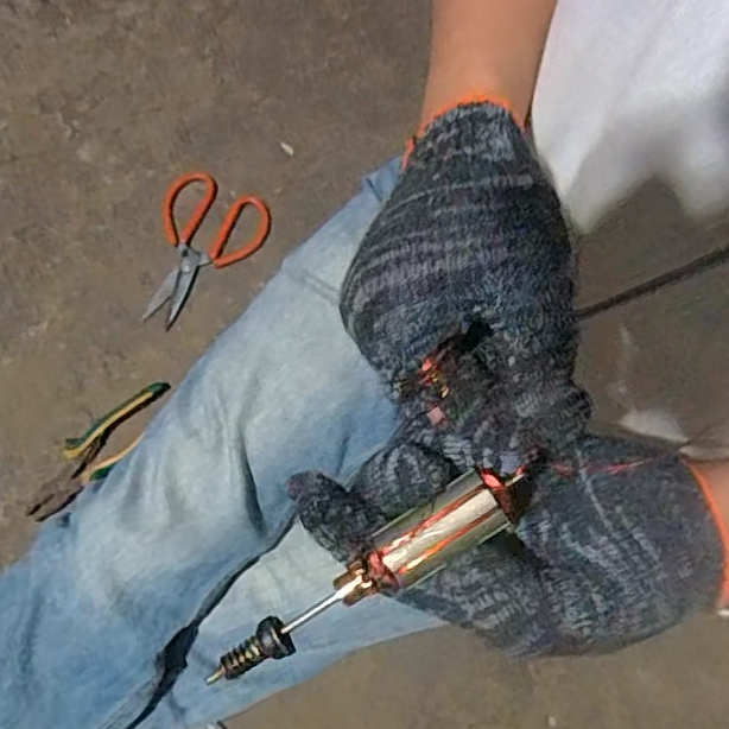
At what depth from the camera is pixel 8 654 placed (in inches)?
20.57

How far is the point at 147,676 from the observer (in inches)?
20.65

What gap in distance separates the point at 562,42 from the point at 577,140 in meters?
0.042

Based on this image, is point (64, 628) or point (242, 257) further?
point (242, 257)

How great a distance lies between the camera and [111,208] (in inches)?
32.49

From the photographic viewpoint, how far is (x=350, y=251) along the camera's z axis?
20.20 inches

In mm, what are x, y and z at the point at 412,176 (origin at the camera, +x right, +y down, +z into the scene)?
(17, -68, 250)

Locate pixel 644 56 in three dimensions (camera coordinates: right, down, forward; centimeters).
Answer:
(10.2, -11.3, 25.4)

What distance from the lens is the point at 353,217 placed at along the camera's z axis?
52.3 centimetres

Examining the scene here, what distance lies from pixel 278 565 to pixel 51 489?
0.345 metres

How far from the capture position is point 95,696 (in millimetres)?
540

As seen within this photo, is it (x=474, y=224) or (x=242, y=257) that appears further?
(x=242, y=257)

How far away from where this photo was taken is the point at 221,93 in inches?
34.61

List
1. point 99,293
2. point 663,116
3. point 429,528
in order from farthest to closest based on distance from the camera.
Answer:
point 99,293
point 663,116
point 429,528

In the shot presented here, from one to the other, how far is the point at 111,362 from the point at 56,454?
0.117m

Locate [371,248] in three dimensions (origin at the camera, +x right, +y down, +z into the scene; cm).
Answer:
(0.2, -3.8, 23.0)

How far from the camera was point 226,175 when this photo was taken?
33.51 inches

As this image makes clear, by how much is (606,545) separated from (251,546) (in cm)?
34.0

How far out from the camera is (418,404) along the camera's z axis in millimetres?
223

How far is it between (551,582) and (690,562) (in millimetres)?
52

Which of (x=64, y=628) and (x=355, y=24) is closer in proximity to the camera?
(x=64, y=628)

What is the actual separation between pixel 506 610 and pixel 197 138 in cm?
77.5

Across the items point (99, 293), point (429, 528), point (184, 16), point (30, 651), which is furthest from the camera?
point (184, 16)
